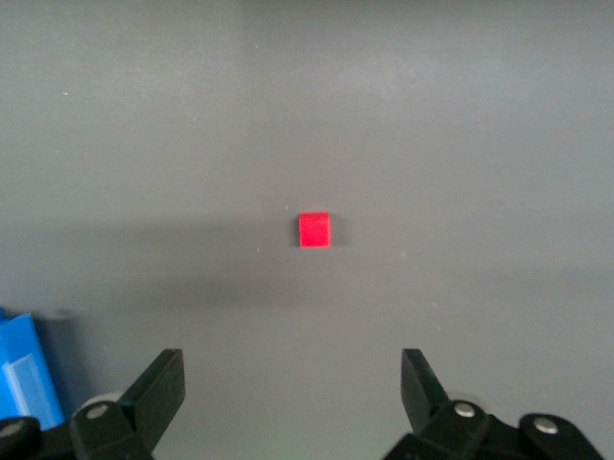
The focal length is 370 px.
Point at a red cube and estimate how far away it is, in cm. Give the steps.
Pixel: (314, 224)
Edge pixels: (315, 213), (315, 248)
Apparent size = 248 − 213 = 35 px
True size ≈ 4.4 cm
Distance = focal length × true size / apparent size = 370 × 4.4 / 35 = 46.5 cm
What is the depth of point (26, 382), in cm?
47.4
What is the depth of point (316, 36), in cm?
41.7
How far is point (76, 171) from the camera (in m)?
0.46
